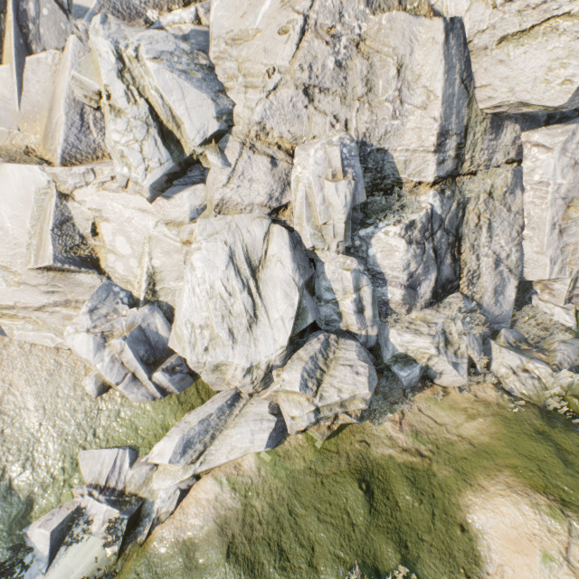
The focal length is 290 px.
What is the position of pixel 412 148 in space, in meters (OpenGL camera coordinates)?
(4.65, 5.29, -10.89)

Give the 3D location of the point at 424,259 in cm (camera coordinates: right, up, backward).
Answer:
(542, 121, -1159)

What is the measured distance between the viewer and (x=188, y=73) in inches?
413

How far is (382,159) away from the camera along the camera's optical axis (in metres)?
11.2

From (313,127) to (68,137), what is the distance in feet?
31.5

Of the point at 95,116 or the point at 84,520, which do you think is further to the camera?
the point at 95,116

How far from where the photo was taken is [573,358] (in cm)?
1170

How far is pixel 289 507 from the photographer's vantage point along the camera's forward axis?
913cm

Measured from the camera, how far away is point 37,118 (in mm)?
11602

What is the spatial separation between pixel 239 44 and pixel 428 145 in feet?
26.4

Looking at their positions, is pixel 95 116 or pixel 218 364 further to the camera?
pixel 95 116

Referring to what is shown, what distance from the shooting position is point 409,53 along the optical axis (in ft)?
33.7

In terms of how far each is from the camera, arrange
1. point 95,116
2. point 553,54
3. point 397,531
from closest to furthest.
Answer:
point 397,531, point 553,54, point 95,116

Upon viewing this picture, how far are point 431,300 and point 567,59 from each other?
29.1 feet

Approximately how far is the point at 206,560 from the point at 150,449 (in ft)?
13.5

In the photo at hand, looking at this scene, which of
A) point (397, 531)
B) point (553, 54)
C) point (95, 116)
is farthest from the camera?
point (95, 116)

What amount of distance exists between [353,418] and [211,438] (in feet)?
17.1

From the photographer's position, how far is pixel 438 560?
809cm

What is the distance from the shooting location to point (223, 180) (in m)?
11.0

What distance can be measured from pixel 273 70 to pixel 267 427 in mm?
12998

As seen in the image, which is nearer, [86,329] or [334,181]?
[334,181]

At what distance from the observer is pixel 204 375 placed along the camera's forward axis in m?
11.3

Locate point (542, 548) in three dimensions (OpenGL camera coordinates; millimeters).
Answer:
(6820, -6991, -7809)
